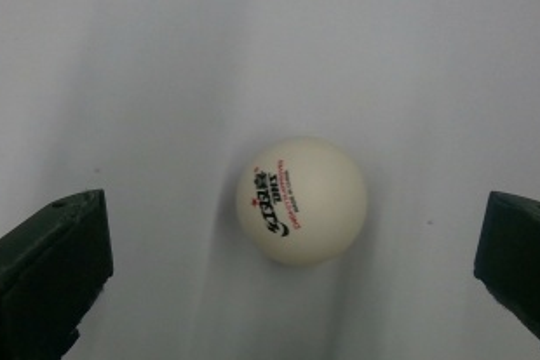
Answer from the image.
the white ball at <302, 192> breadth (centimetres):
3.8
